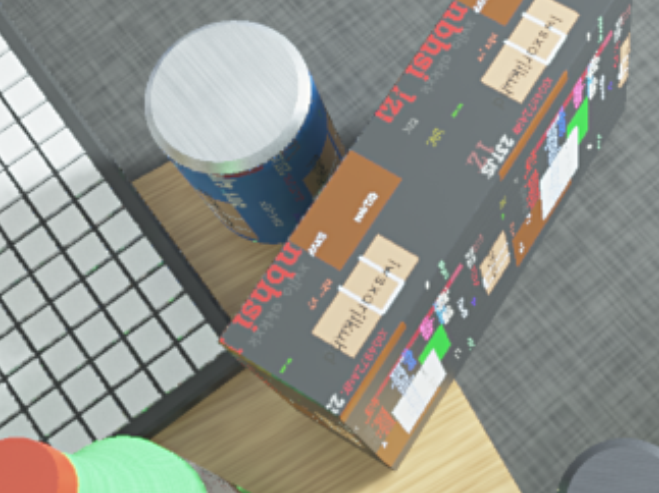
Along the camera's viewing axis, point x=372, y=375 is 50.3 centimeters out.
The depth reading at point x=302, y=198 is 63.2 centimeters.
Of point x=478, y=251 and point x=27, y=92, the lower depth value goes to point x=478, y=251.
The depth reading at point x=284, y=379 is 50.4 centimeters.
